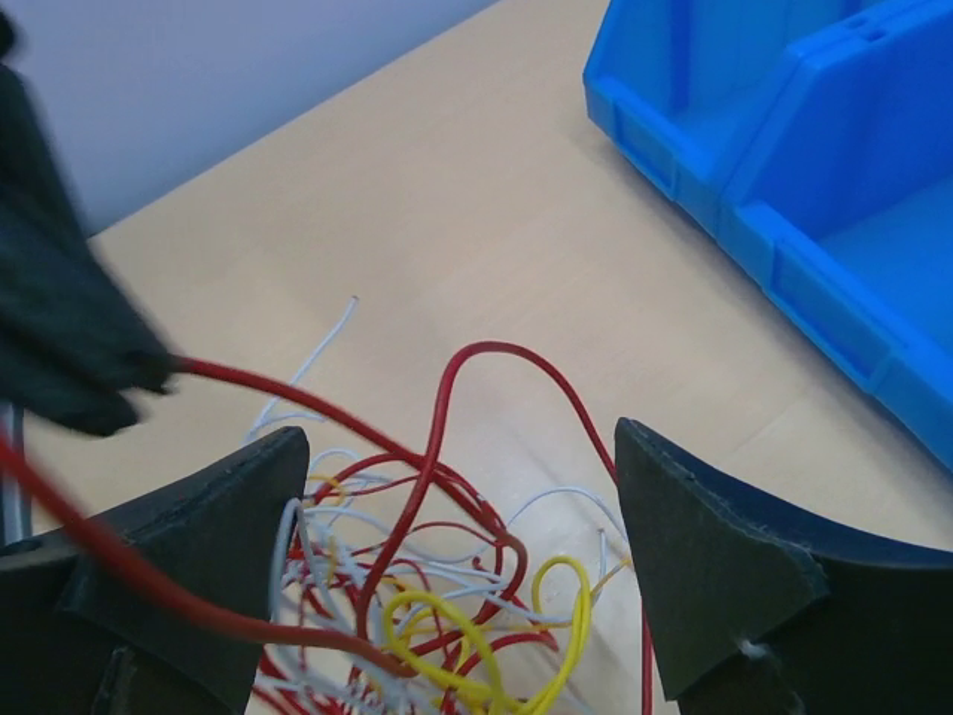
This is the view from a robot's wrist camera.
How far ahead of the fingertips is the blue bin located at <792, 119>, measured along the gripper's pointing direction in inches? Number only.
6.4
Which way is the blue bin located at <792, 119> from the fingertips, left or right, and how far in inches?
5.6 to the right
